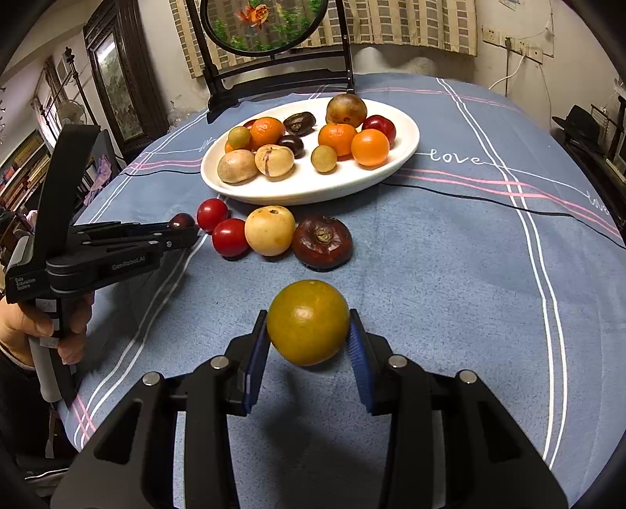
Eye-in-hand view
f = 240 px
Side to side, the width of the tan round fruit at column 270, row 227 is about 3.5 centimeters.
Of the brown fruit at column 346, row 108 and the white oval plate, the one in front from the camera's view is the white oval plate.
The range from the camera to the tan round fruit at column 270, row 227 is 16.1 centimeters.
